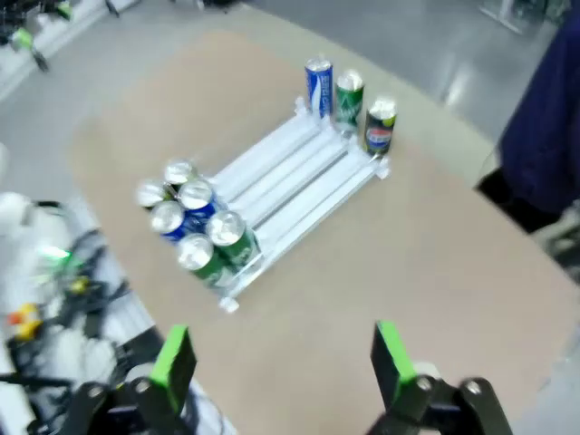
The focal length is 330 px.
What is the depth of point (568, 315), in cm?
43.1
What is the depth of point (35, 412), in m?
0.56
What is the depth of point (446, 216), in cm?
54.5
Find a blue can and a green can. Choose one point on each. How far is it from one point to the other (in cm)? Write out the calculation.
Blue can: pixel (319, 68), depth ≈ 55.5 cm
Green can: pixel (349, 82), depth ≈ 52.6 cm
Gap across the image ≈ 6.3 cm
Depth gap = 55.5 − 52.6 = 2.9 cm
Total distance = √(gap across the image² + depth gap²) = √(6.3² + 2.9²) = 6.9 cm
